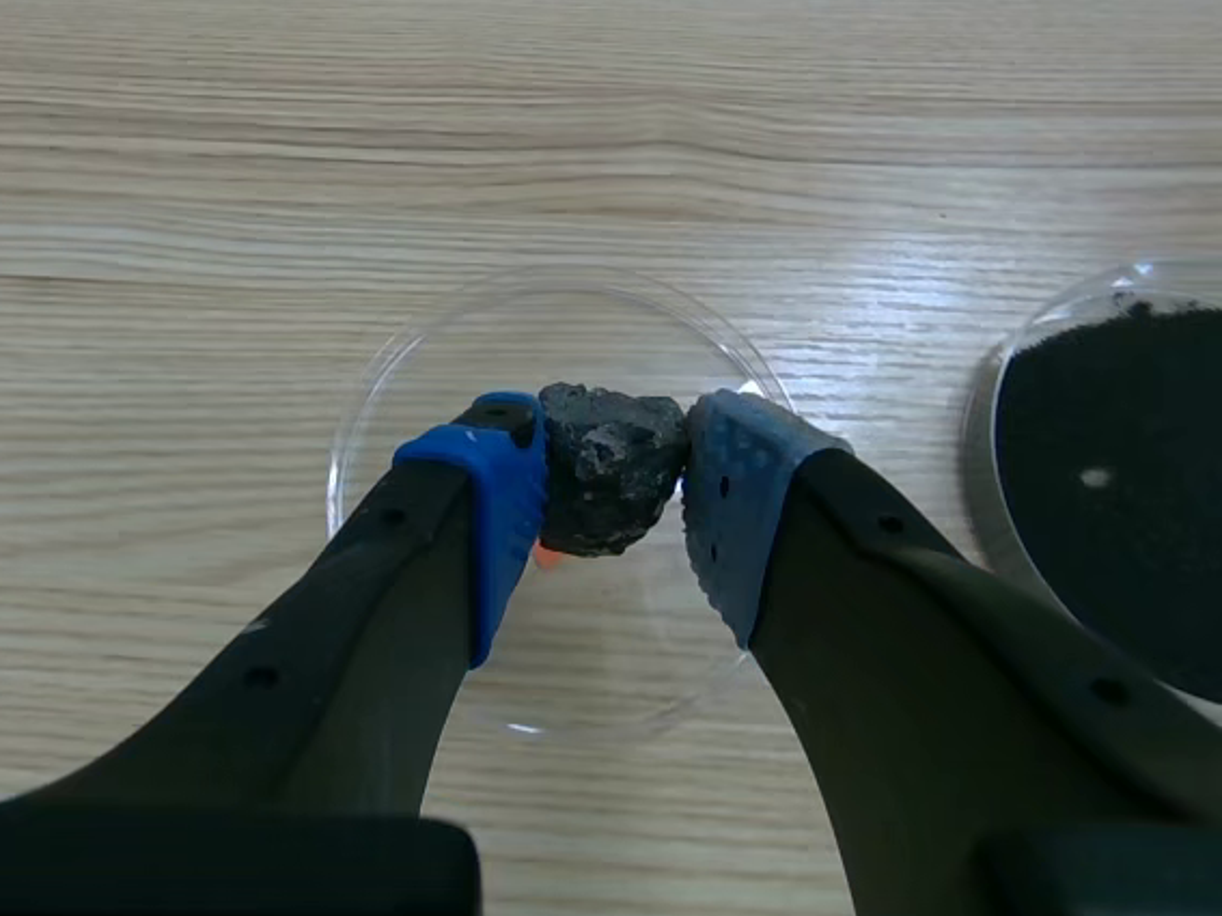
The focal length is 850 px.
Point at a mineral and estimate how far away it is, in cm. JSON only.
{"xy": [611, 464], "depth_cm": 14.5}
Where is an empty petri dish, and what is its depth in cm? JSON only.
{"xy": [410, 376], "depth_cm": 18.2}
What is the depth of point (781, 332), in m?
0.186
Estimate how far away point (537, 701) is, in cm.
16.1
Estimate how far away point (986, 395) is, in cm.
17.9
